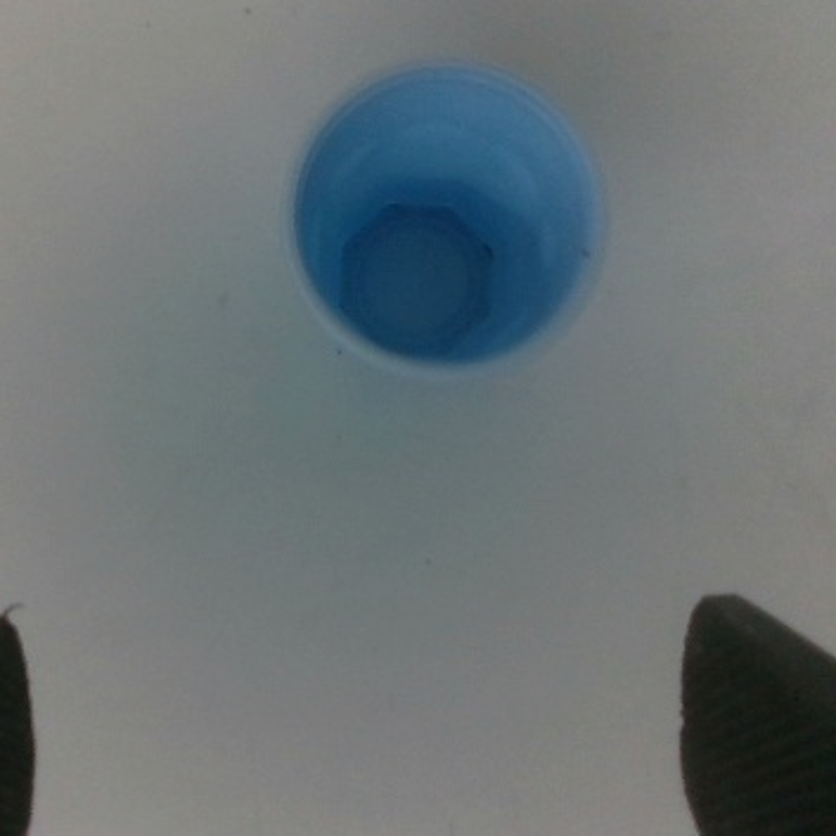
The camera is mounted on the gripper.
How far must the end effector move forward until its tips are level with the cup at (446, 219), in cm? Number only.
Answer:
21.0
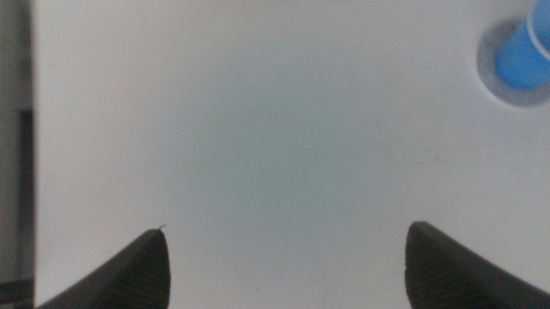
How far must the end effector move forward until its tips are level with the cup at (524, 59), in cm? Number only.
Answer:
25.2
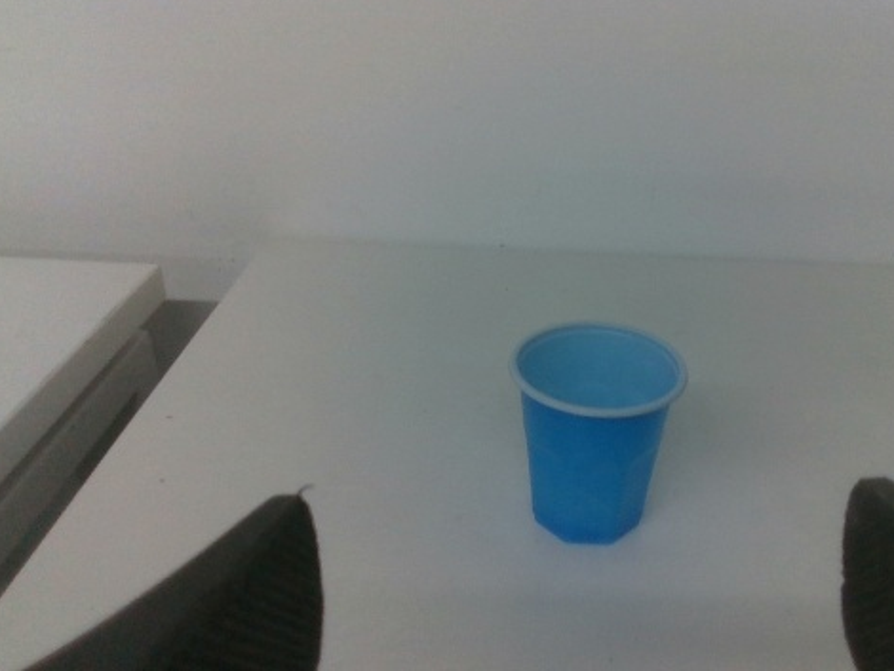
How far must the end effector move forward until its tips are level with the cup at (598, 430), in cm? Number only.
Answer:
18.8
